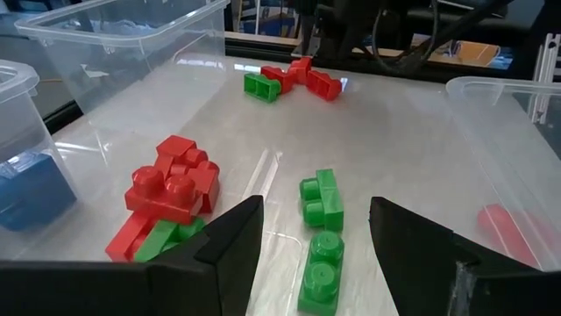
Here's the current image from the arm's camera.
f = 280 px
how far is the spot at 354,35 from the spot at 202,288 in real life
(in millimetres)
456 millimetres
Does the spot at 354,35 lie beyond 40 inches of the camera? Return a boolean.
False
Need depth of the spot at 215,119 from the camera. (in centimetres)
46.6 centimetres
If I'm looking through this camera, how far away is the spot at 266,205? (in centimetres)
32.9 centimetres
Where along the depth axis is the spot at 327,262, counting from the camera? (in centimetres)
24.3 centimetres
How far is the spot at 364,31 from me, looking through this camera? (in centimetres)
42.6 centimetres
